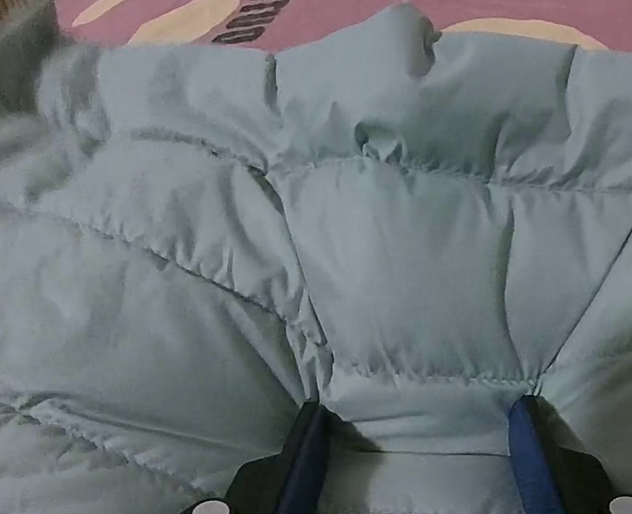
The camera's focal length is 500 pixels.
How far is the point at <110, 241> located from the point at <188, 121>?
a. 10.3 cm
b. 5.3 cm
b
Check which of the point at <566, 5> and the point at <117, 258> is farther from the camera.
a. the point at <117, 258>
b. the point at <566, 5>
b
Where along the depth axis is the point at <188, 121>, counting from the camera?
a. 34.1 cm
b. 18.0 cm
b
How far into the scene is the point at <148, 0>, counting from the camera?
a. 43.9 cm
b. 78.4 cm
a
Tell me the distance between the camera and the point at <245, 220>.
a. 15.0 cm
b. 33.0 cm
a
